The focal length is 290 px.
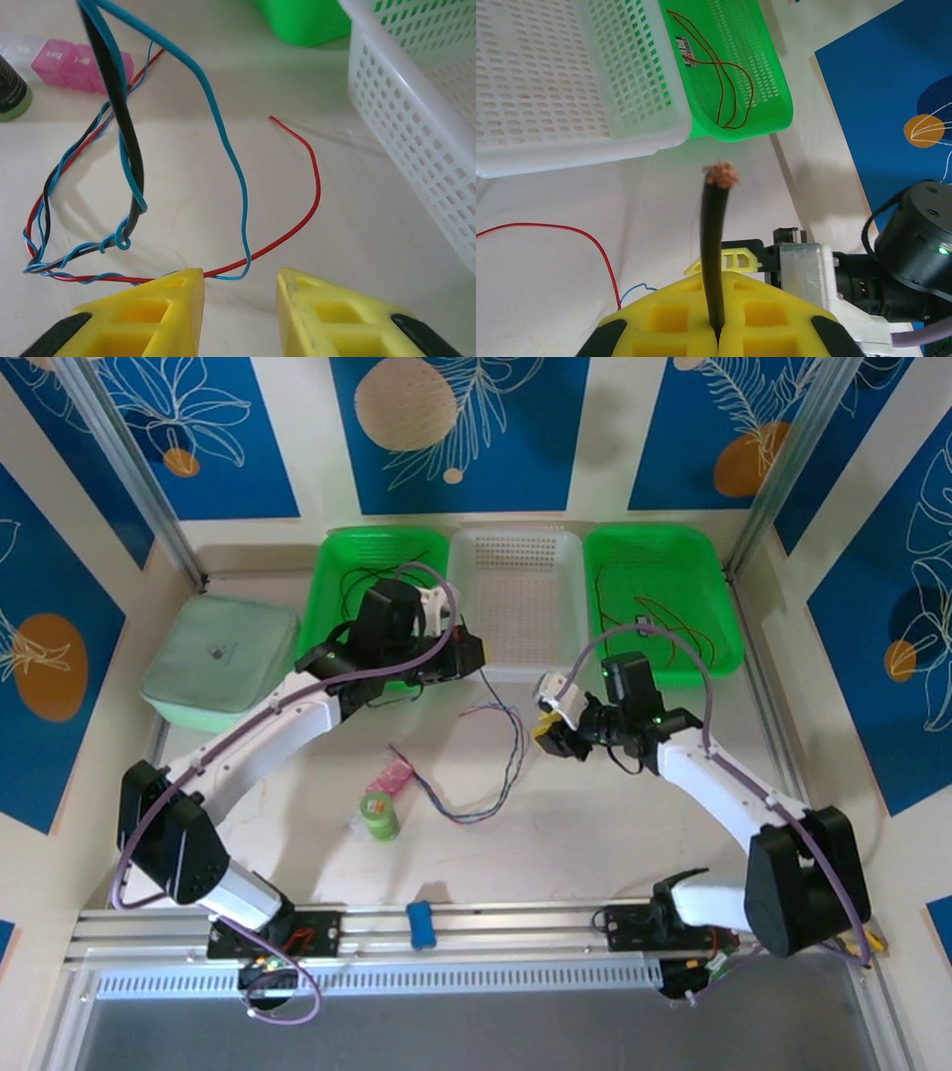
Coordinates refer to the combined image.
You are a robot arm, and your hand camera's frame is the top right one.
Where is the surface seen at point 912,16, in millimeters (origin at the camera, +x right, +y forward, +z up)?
(343, 503, 280)

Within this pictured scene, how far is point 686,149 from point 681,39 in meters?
0.20

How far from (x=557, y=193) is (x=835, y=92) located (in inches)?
21.79

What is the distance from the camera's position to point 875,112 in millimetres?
572

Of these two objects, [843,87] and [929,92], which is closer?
[929,92]

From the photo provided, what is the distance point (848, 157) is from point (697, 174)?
0.35 meters

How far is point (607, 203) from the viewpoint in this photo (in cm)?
34.6

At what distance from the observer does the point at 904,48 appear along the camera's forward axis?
52.0 cm

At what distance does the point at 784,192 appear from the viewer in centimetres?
63.3

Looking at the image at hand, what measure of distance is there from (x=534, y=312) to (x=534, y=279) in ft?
0.10

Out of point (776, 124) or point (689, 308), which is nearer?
point (689, 308)

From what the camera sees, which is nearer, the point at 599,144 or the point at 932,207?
the point at 932,207

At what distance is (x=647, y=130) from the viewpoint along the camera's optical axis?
0.34 meters

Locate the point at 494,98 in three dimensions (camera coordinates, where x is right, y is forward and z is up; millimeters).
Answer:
(-217, 285, 78)

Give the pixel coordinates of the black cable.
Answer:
[713,246]

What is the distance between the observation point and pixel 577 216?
318mm

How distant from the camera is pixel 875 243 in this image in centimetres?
22.6

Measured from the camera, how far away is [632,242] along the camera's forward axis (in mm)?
356
